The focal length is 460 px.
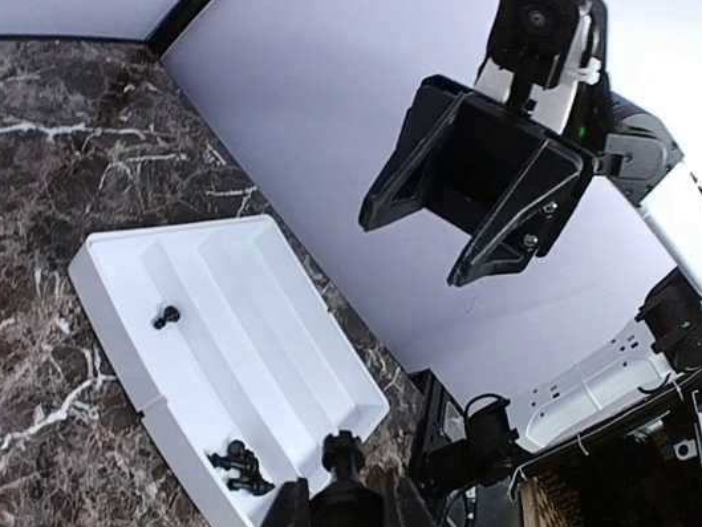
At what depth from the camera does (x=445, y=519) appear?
1.734 feet

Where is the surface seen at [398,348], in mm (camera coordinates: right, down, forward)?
(82, 145, 767)

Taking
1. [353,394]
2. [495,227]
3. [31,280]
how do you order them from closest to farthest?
[495,227], [31,280], [353,394]

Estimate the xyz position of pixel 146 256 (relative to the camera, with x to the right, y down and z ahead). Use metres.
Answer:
(-0.184, -0.006, 0.383)

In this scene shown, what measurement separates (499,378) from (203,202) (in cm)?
55.1

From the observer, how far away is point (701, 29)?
1.507ft

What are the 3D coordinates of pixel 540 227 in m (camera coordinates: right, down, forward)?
(0.095, -0.018, 0.214)

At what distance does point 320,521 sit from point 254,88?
69.3 cm

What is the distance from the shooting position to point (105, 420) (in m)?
0.281

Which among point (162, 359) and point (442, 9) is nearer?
point (162, 359)

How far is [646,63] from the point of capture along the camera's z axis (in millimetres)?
505

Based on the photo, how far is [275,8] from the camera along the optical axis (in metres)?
0.625

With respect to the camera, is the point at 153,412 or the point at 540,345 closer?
the point at 153,412

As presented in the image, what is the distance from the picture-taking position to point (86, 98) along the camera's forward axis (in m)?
0.435

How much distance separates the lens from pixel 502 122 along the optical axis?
199mm

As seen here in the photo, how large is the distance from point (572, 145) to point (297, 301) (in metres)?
0.384

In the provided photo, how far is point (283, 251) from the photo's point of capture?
1.735ft

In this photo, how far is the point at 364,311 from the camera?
759 millimetres

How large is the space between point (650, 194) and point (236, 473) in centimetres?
38.7

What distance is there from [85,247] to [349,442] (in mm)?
282

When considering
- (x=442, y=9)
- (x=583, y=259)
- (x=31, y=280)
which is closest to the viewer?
(x=31, y=280)

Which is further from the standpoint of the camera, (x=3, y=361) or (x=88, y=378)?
(x=88, y=378)

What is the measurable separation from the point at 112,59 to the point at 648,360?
74.2cm
